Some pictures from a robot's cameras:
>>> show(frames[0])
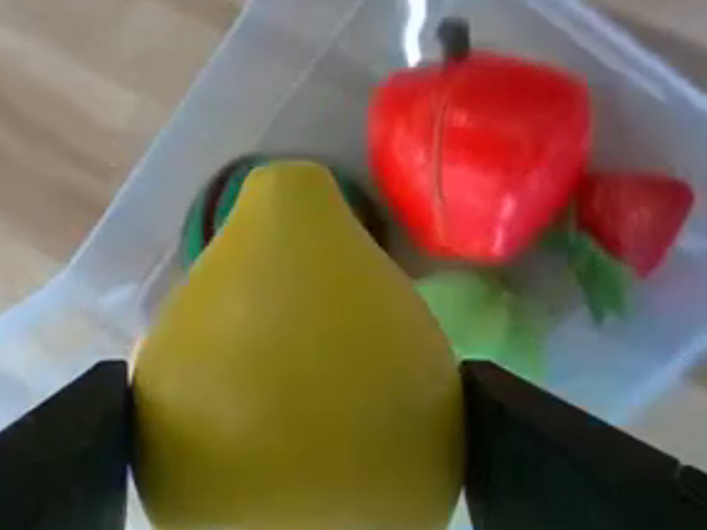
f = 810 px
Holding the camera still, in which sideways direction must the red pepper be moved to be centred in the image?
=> left
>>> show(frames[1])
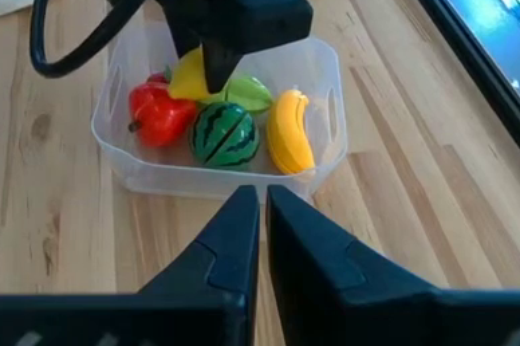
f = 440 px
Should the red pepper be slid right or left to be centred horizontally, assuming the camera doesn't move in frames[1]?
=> right
